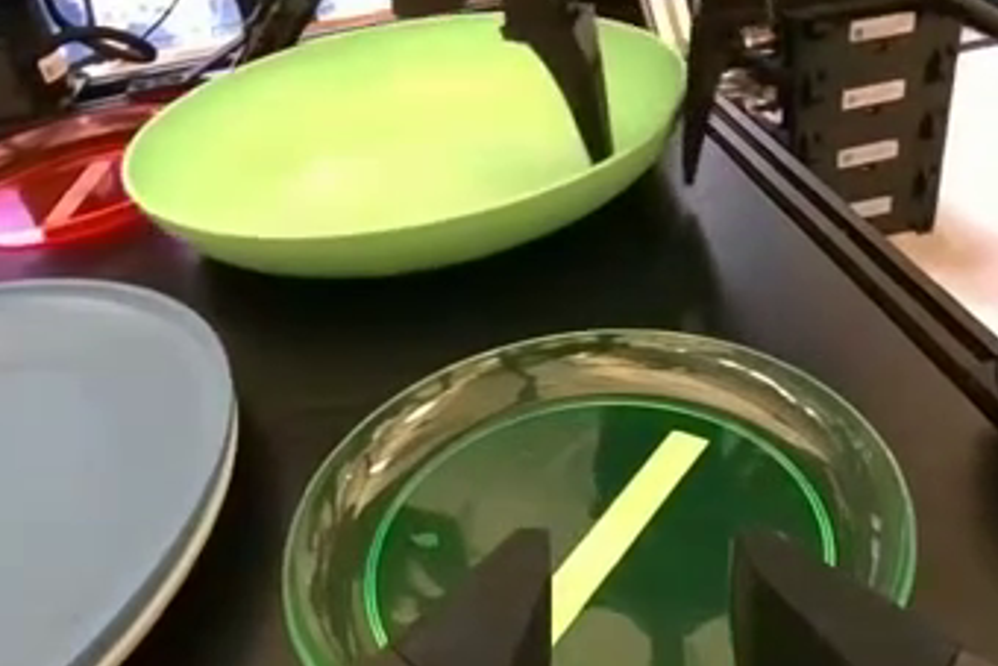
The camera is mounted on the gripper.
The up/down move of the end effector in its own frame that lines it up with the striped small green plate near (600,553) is 6 cm down.
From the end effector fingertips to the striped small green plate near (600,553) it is 14 cm.
